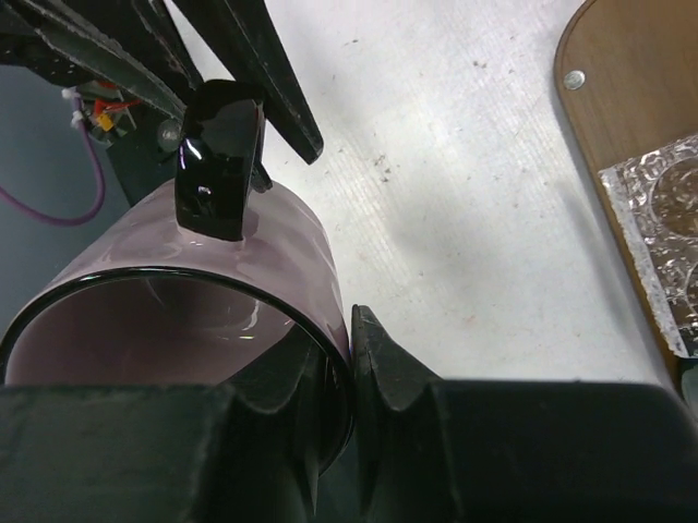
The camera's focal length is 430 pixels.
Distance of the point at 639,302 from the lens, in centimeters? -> ~29.8 centimeters
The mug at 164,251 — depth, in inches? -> ~3.8 inches
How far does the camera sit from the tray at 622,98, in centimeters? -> ~26.6 centimeters
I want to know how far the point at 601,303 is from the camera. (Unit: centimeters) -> ~30.8 centimeters
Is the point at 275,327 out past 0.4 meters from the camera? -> no
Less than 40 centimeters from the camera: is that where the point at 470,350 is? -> yes
